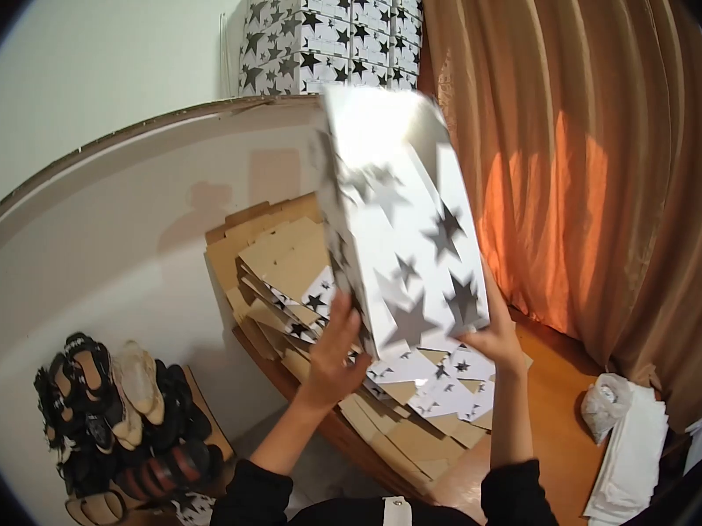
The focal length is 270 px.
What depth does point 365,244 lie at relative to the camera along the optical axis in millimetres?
234

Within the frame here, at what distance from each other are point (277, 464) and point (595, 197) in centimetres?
89.2

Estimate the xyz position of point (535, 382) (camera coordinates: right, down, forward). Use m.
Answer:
(0.550, 0.363, 0.611)

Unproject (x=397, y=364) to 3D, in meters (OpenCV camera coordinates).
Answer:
(0.112, 0.244, 0.612)

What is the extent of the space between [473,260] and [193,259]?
74.6cm

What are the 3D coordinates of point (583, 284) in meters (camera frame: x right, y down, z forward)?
(0.699, 0.066, 0.589)

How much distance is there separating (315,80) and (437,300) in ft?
1.64

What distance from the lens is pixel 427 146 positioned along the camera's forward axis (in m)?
0.27

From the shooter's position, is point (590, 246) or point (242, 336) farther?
point (242, 336)

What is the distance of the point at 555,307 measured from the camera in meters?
0.71

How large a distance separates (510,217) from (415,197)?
0.67 m

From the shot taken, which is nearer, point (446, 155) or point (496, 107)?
point (446, 155)

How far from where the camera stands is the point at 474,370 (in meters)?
0.63

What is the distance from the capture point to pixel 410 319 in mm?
240

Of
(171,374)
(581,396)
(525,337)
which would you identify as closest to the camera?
(581,396)

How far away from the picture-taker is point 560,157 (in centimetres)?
52.7

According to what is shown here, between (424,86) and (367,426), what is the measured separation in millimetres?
984

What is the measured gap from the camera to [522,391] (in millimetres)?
260

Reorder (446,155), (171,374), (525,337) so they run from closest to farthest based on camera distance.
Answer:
(446,155) → (171,374) → (525,337)

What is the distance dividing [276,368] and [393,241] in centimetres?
67.9

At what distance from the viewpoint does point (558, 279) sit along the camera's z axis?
0.68m

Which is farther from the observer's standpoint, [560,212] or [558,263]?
[558,263]

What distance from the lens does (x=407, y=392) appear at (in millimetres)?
571
